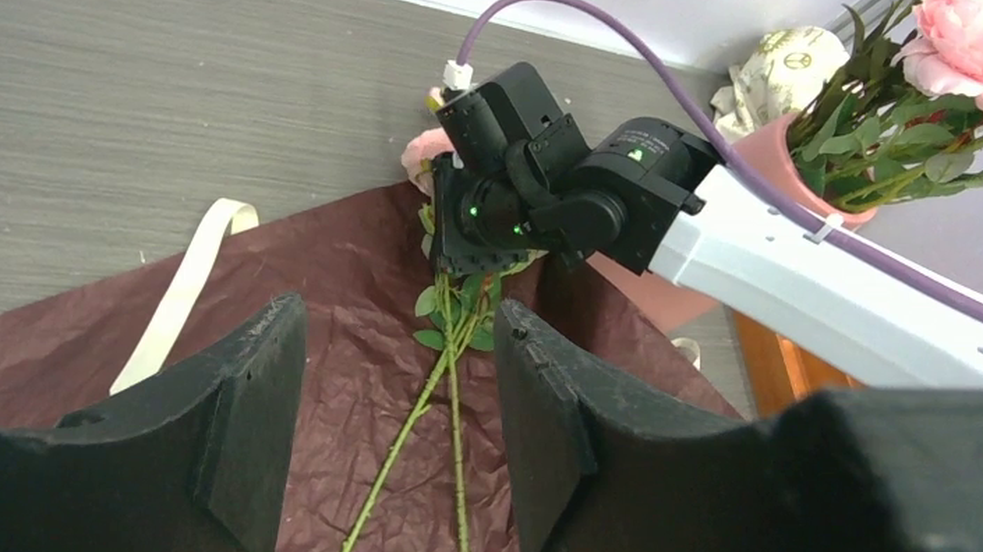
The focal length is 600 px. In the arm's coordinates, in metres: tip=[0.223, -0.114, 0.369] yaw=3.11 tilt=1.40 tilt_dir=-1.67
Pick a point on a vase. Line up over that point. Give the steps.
Vase: pixel (671, 304)
Going straight down, the gripper lands at: (230, 485)
Offset right in the image ≈ 0.321 m
Offset up in the image ≈ 0.140 m
Image right, in the arm's axes = (cos(yaw), sin(yaw)) = (cos(3.11), sin(3.11)) = (-1.000, 0.032)
Image up, in the arm's axes = (-sin(yaw), cos(yaw)) = (-0.032, -1.000)
Move = offset right × image right + offset up × image up = 0.321 × (-1.000, 0.032) + 0.140 × (-0.032, -1.000) = (-0.325, -0.130) m
Goal = tip + move = (0.223, -0.114) + (-0.325, -0.130) = (-0.102, -0.244) m
Length of the move = √((-0.325)² + (-0.130)²) = 0.350 m
Already lined up (within 0.02 m)? 0.350 ≥ 0.02, so no
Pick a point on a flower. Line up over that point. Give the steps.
Flower: pixel (951, 55)
Going straight down, the gripper lands at: (230, 485)
Offset right in the image ≈ 0.275 m
Offset up in the image ≈ 0.164 m
Image right, in the arm's axes = (cos(yaw), sin(yaw)) = (cos(3.11), sin(3.11)) = (-1.000, 0.032)
Image up, in the arm's axes = (-sin(yaw), cos(yaw)) = (-0.032, -1.000)
Move = offset right × image right + offset up × image up = 0.275 × (-1.000, 0.032) + 0.164 × (-0.032, -1.000) = (-0.280, -0.155) m
Goal = tip + move = (0.223, -0.114) + (-0.280, -0.155) = (-0.057, -0.269) m
Length of the move = √((-0.280)² + (-0.155)²) = 0.320 m
Already lined up (within 0.02 m)? 0.320 ≥ 0.02, so no
